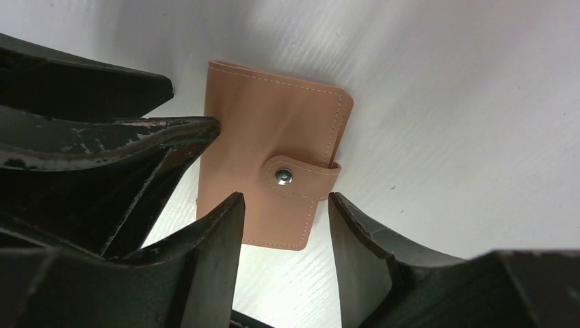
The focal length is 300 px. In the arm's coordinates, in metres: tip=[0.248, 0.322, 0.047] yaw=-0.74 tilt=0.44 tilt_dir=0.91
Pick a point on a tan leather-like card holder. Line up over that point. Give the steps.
Tan leather-like card holder: pixel (280, 114)
Spot straight below the gripper: (286, 181)
Offset right in the image ≈ -0.003 m
Offset up in the image ≈ 0.038 m
Image right, in the arm's axes = (cos(yaw), sin(yaw)) = (cos(-0.74), sin(-0.74)) = (0.738, -0.674)
Image up, in the arm's axes = (-sin(yaw), cos(yaw)) = (0.674, 0.738)
Move = offset right × image right + offset up × image up = -0.003 × (0.738, -0.674) + 0.038 × (0.674, 0.738) = (0.023, 0.030) m
New position = tip + move = (0.248, 0.322) + (0.023, 0.030) = (0.271, 0.352) m
Distance to move = √(0.023² + 0.030²) = 0.038 m
Lined up before the move (within 0.02 m)? 0.038 ≥ 0.02, so no
